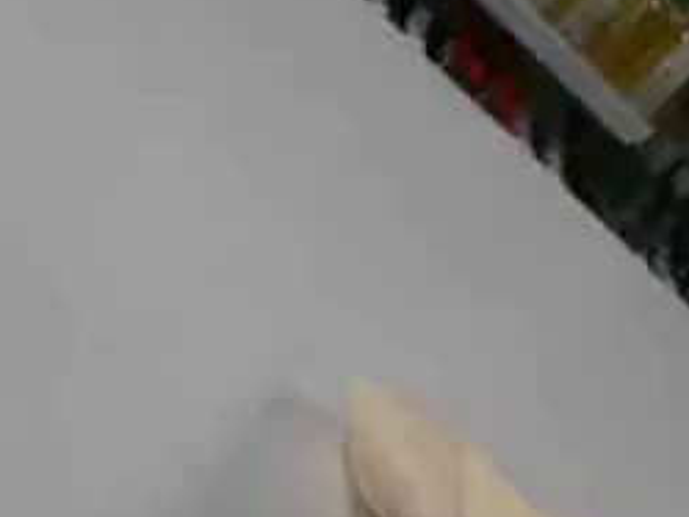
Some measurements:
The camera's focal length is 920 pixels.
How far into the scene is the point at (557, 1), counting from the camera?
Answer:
50.4 in.
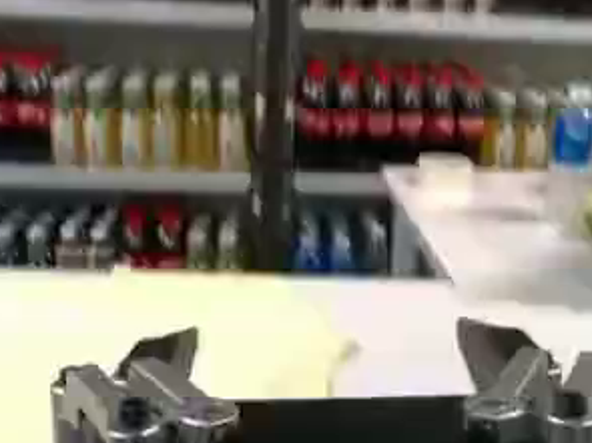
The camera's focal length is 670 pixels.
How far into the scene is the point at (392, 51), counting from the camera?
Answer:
67.1 in.
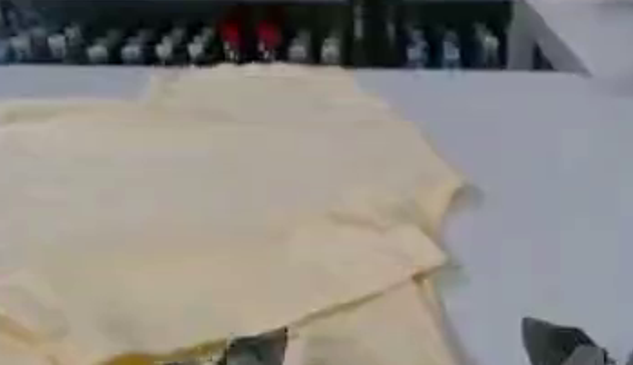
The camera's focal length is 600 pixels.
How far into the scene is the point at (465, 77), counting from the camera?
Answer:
21.1 in.
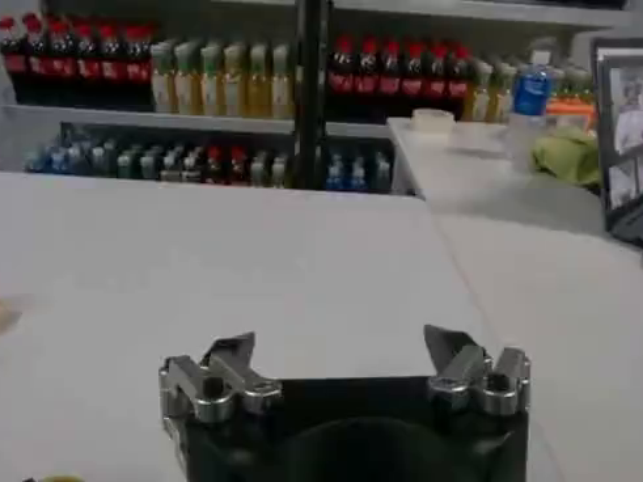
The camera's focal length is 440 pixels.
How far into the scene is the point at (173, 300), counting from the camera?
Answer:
15.8 in.
